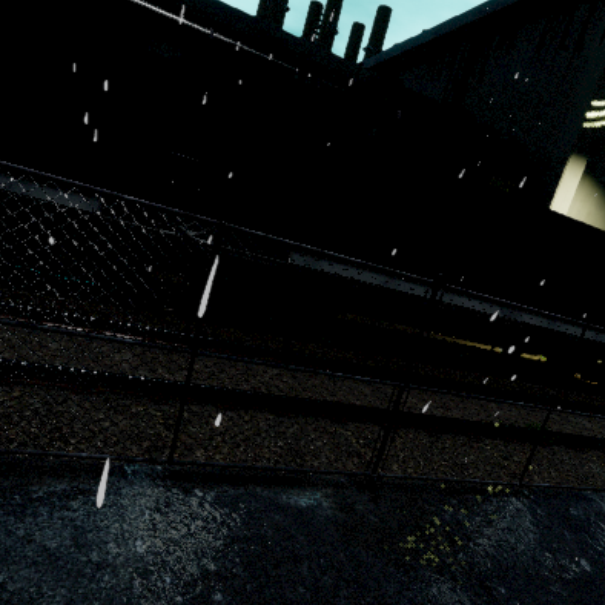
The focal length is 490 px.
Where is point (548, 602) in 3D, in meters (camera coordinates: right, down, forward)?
(2.30, 2.82, 4.16)

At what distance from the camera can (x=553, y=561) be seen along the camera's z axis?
4806mm

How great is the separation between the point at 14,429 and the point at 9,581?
1.68 metres

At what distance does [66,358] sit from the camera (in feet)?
19.0

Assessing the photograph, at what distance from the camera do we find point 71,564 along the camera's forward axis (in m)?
2.90

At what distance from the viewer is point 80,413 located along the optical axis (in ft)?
14.9

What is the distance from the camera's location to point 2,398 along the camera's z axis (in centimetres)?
443

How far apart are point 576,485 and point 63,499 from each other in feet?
20.3

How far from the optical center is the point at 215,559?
10.7ft

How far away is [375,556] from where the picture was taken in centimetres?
373

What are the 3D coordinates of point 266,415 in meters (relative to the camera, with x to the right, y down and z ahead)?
(-0.41, 1.36, 5.59)

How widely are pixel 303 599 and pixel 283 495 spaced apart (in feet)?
3.80

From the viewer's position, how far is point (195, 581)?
3070mm

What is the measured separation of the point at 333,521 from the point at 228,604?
52.2 inches

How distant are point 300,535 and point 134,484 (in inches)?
55.7

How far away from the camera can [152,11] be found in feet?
74.7

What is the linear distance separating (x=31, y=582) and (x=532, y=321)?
11.7 meters

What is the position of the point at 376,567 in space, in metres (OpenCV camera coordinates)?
(0.59, 2.13, 3.64)
